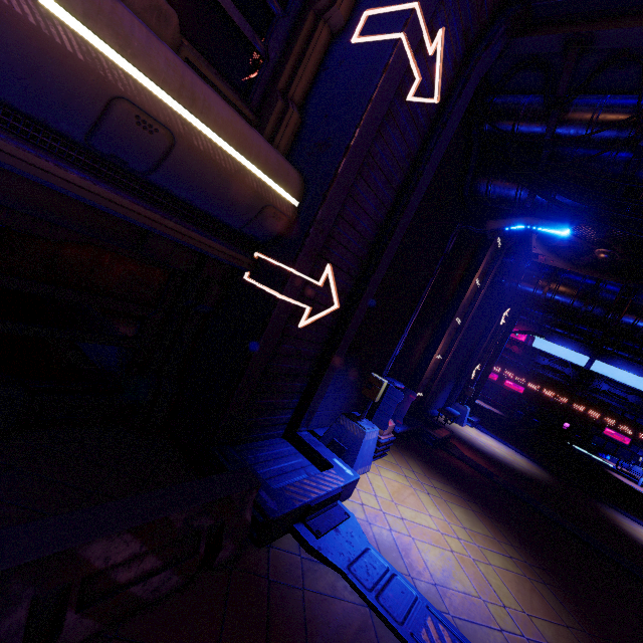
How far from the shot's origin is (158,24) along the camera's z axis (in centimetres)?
340

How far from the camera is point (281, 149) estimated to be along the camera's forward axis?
482 cm

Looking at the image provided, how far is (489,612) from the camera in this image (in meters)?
4.83

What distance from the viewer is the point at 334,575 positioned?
4.16m

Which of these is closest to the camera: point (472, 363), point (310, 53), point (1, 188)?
point (1, 188)

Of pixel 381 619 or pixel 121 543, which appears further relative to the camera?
pixel 381 619

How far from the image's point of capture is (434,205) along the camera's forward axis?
7855 mm

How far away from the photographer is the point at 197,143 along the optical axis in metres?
3.33

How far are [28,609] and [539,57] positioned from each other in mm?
10254

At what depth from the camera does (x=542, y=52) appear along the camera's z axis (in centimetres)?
609

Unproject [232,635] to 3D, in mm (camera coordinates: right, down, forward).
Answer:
(-826, 2916, 2986)

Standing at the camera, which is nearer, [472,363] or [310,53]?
[310,53]

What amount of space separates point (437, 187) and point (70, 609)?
28.6 feet

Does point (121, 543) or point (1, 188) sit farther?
point (1, 188)

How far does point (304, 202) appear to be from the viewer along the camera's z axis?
467cm

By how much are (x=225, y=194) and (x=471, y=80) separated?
5.40 m

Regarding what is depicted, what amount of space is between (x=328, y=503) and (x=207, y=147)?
517 centimetres

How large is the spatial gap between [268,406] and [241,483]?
2.19 metres

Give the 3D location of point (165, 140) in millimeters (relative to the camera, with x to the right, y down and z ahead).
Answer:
(-1520, -1764, 3127)

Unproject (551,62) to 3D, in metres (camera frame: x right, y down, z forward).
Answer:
(4.47, -5.04, 6.26)

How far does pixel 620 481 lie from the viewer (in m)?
25.6

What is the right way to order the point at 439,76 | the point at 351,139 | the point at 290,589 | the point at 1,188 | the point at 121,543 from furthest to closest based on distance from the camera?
1. the point at 439,76
2. the point at 351,139
3. the point at 290,589
4. the point at 1,188
5. the point at 121,543

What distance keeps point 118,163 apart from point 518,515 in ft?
38.8
